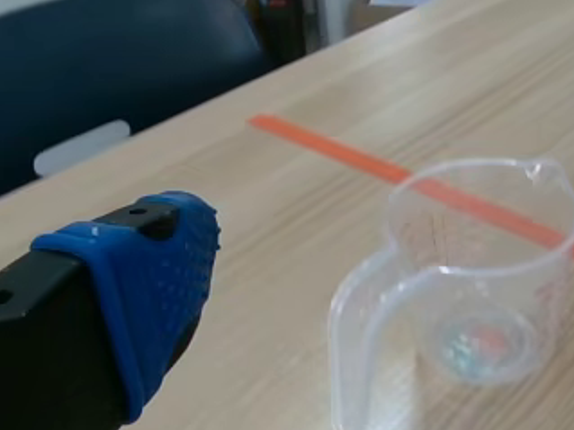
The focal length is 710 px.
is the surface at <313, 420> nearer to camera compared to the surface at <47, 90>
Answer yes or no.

yes

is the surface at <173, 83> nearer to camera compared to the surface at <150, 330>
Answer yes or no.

no

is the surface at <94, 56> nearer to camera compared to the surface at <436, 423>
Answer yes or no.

no

